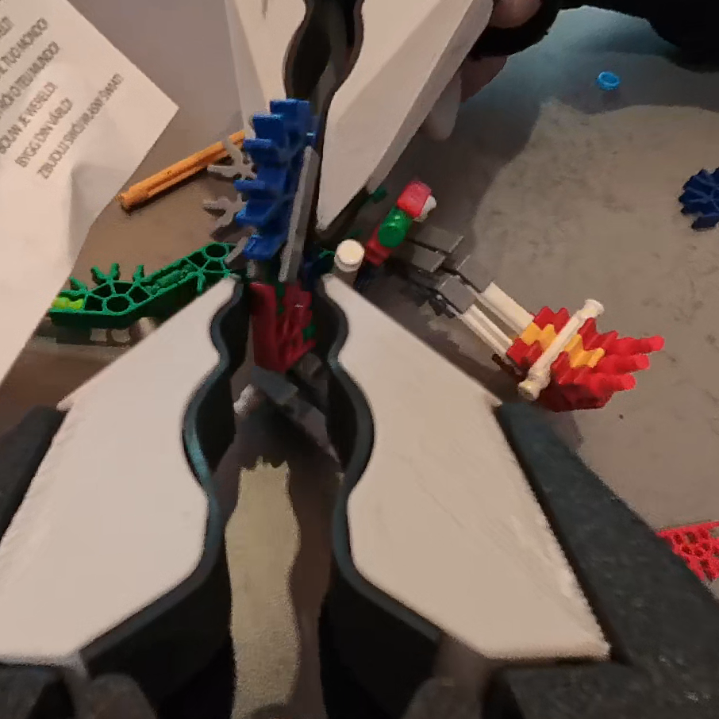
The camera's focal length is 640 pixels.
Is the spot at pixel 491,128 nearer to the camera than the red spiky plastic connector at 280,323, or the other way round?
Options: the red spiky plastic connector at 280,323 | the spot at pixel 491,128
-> the red spiky plastic connector at 280,323
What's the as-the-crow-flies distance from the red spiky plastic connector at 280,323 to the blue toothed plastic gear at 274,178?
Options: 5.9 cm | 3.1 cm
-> 3.1 cm
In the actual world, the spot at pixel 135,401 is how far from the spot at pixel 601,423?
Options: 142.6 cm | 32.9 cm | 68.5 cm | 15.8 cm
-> 15.8 cm
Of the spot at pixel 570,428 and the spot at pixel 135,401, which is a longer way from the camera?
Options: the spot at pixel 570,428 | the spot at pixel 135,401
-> the spot at pixel 570,428
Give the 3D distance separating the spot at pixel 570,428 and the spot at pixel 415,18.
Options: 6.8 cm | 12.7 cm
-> 12.7 cm
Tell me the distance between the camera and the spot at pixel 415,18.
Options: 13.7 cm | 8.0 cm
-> 13.7 cm
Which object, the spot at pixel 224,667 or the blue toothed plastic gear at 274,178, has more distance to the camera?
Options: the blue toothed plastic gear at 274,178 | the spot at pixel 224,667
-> the spot at pixel 224,667
